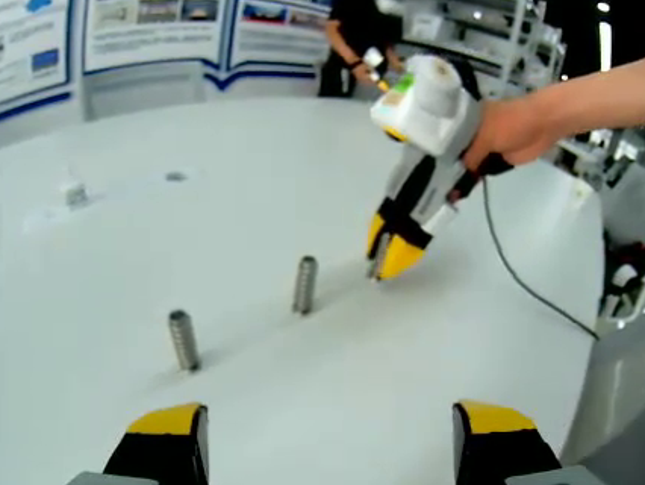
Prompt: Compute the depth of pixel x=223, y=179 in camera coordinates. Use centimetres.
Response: 48.6 centimetres

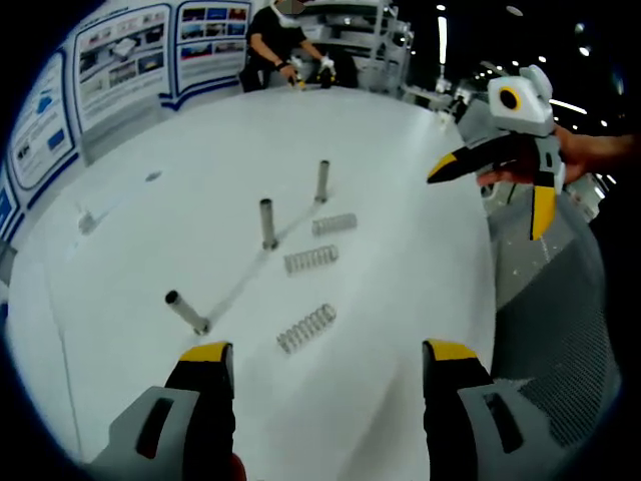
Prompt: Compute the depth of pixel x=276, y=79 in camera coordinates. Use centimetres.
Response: 108.8 centimetres

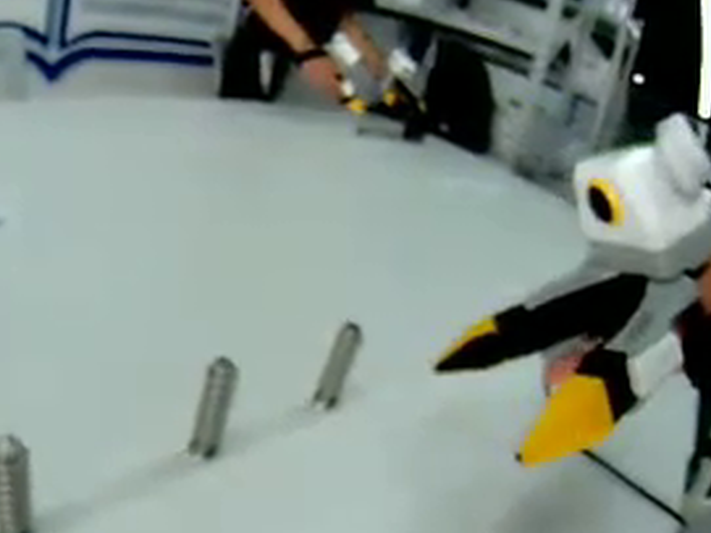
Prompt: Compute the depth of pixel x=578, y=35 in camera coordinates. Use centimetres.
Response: 260.9 centimetres

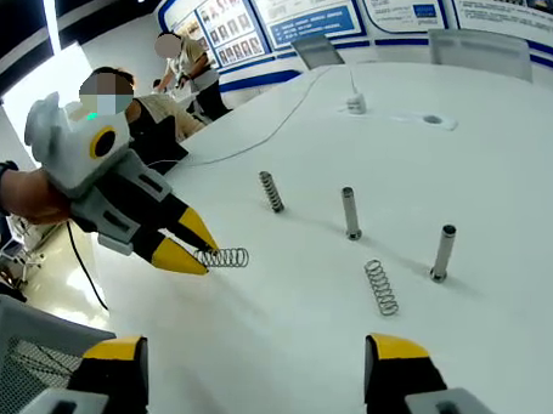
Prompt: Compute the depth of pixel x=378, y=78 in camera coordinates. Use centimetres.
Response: 70.8 centimetres

